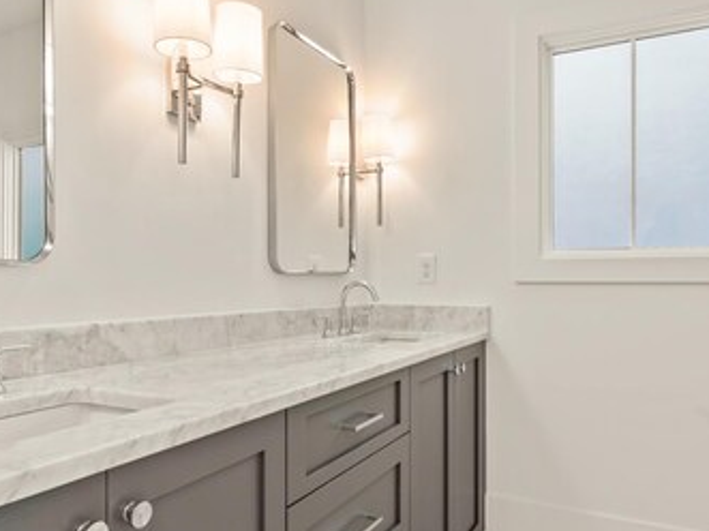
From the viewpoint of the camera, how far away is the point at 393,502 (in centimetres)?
158

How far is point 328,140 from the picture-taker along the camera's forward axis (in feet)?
7.79

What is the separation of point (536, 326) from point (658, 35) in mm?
1103

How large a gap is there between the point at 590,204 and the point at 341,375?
1404 mm

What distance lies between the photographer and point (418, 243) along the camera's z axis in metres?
2.49

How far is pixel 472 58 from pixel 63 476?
2133mm

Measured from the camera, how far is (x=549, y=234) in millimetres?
2281

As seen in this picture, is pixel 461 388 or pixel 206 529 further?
pixel 461 388

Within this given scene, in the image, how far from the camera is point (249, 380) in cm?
122

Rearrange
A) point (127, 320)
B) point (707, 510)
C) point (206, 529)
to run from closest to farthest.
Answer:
1. point (206, 529)
2. point (127, 320)
3. point (707, 510)

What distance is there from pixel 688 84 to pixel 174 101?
1.69 metres

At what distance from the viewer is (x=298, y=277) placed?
2190 mm

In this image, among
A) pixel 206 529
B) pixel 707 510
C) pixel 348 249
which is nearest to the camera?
pixel 206 529

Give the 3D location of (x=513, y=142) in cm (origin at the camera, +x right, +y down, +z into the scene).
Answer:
(60, -46, 229)

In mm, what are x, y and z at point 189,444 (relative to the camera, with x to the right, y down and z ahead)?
(-238, 259, 907)

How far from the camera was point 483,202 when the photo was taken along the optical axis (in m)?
2.36

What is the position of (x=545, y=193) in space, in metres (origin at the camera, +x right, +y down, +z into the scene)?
(0.71, -0.27, 2.27)

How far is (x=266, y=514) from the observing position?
1.06 meters

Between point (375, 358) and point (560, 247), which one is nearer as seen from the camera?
point (375, 358)

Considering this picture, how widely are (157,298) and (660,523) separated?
5.83ft

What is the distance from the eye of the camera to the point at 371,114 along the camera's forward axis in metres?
2.49

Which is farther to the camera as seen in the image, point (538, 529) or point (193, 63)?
point (538, 529)

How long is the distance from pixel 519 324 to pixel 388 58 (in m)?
1.22
